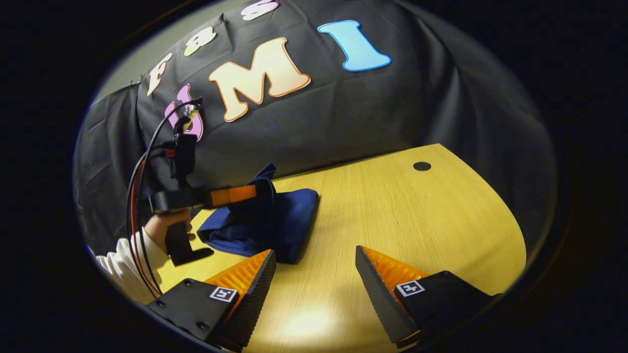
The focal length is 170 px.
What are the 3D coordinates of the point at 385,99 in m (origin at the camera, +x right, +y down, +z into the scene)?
(0.230, -0.285, 0.434)

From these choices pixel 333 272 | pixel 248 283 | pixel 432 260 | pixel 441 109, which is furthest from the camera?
pixel 441 109

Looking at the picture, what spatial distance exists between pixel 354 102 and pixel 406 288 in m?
0.533

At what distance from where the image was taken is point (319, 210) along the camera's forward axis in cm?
42.1

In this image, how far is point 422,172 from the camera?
0.392 m

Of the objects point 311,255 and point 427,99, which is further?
point 427,99

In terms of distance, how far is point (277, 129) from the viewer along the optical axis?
546mm

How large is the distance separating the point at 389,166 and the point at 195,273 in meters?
0.756

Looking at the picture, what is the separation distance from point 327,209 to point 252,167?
40.7 cm

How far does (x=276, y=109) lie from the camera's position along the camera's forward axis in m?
0.504

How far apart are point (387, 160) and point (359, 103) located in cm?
23.9

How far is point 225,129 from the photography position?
0.561m

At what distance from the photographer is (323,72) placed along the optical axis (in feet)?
1.364

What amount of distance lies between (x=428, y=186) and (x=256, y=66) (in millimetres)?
688

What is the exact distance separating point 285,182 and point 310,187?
14.8 cm

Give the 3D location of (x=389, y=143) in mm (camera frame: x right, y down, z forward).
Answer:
(274, -137, 529)

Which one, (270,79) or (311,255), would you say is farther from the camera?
(270,79)

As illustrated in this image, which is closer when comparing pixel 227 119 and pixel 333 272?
pixel 333 272

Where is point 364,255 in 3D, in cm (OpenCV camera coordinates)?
(4.4, 7.7, 12.0)

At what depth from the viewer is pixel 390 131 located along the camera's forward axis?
0.500m

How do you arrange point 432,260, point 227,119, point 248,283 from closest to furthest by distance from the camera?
point 248,283 → point 432,260 → point 227,119

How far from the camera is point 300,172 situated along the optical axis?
659mm

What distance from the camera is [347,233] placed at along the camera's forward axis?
1.047ft
